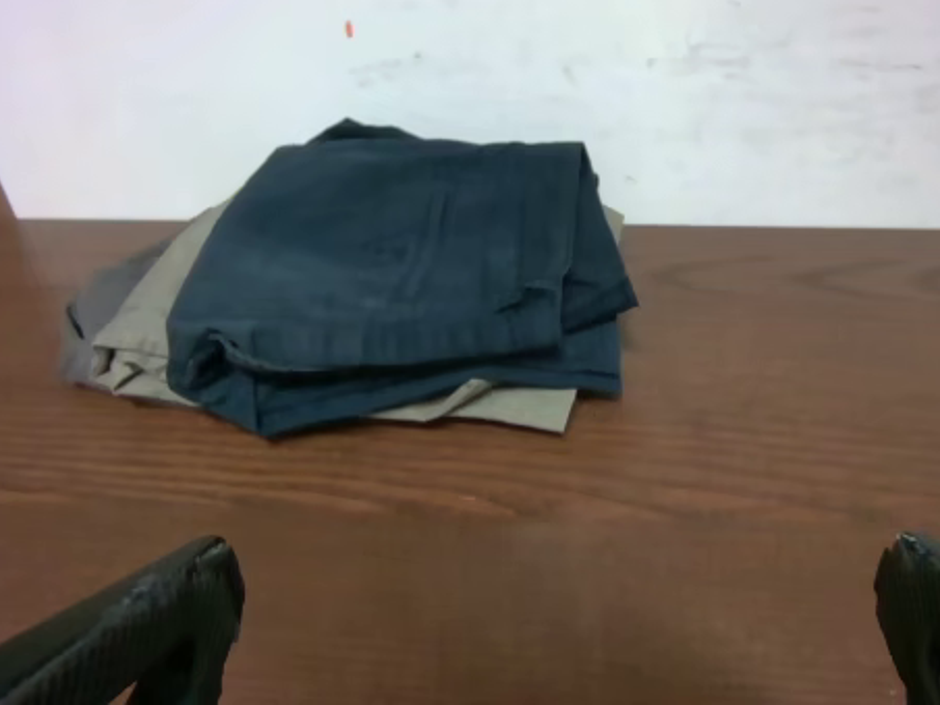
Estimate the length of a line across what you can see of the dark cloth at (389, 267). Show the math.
Actual size ~ 25.6 cm
Endpoints: (181, 294), (613, 240)
Size in the image = sqrt((613 - 181)**2 + (294 - 240)**2) = 435 px
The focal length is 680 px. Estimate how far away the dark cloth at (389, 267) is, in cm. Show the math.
Distance = focal length * actual size / size in the image = 680 * 25.6 / 435 = 40.0 cm
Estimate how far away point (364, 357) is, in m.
0.33
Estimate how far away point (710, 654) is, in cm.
26.4
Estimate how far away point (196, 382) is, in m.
0.35
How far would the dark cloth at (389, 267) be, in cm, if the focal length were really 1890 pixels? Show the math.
Distance = focal length * actual size / size in the image = 1890 * 25.6 / 435 = 111.2 cm
